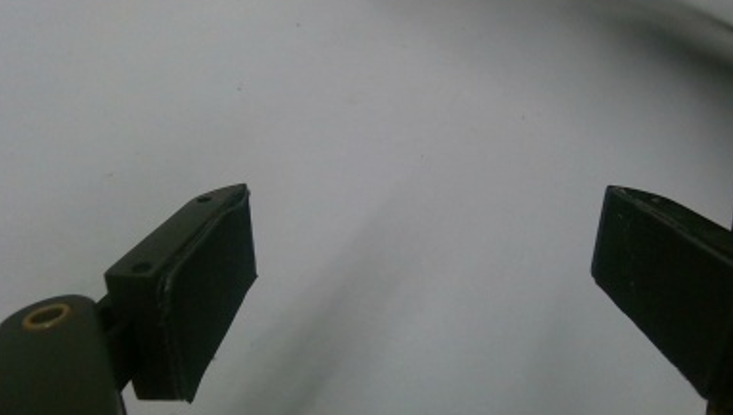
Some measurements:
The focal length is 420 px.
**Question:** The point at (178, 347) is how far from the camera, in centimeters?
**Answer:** 7.0 cm

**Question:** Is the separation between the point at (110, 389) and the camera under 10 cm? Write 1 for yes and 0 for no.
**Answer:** 1

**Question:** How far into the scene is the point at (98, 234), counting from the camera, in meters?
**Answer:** 0.159 m

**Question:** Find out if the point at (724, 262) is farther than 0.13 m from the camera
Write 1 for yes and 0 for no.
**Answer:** 0

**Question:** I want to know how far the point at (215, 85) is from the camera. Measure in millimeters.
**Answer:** 207 mm

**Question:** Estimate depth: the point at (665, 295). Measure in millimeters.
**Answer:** 74 mm

